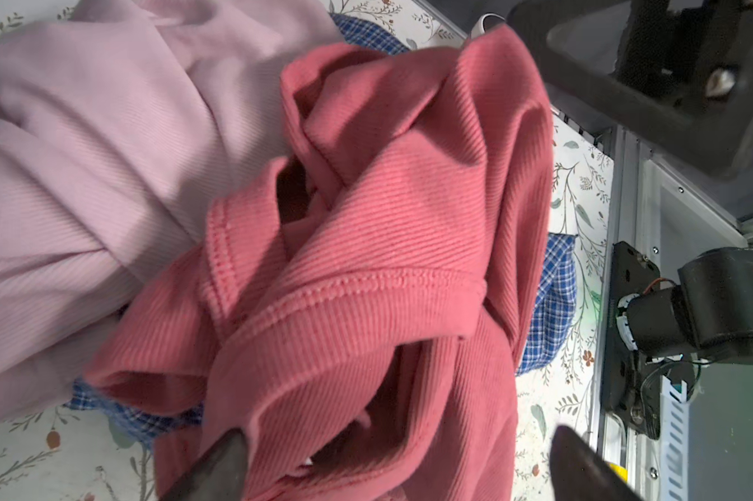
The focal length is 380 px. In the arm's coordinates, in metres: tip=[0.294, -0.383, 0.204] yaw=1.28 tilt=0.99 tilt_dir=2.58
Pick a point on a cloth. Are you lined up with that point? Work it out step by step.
Cloth: at (380, 244)
Spot straight below the gripper: (345, 447)
Gap right in the picture ≈ -0.006 m (measured parallel to the ground, though from here the point appears right of the landing spot)
Gap up in the picture ≈ 0.049 m
Picture right, in the arm's axes = (cos(yaw), sin(yaw)) = (cos(1.28), sin(1.28)) = (0.287, 0.958)
Picture up, in the arm's axes = (-sin(yaw), cos(yaw)) = (-0.958, 0.287)
Move = gap right · picture right + gap up · picture up = -0.006 · (0.287, 0.958) + 0.049 · (-0.958, 0.287) = (-0.049, 0.008) m
Goal = tip + move = (0.294, -0.383) + (-0.049, 0.008) = (0.245, -0.375) m
Distance to move = √((-0.049)² + 0.008²) = 0.050 m
Lined up (within 0.02 m)? 0.050 ≥ 0.02, so no
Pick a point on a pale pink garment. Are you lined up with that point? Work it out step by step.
Pale pink garment: at (51, 155)
Spot straight below the gripper: (345, 447)
Gap right in the picture ≈ -0.104 m
Gap up in the picture ≈ 0.079 m
Picture right, in the arm's axes = (cos(yaw), sin(yaw)) = (cos(1.28), sin(1.28)) = (0.287, 0.958)
Picture up, in the arm's axes = (-sin(yaw), cos(yaw)) = (-0.958, 0.287)
Move = gap right · picture right + gap up · picture up = -0.104 · (0.287, 0.958) + 0.079 · (-0.958, 0.287) = (-0.106, -0.077) m
Goal = tip + move = (0.294, -0.383) + (-0.106, -0.077) = (0.188, -0.460) m
Distance to move = √((-0.106)² + (-0.077)²) = 0.131 m
Lined up (within 0.02 m)? 0.131 ≥ 0.02, so no
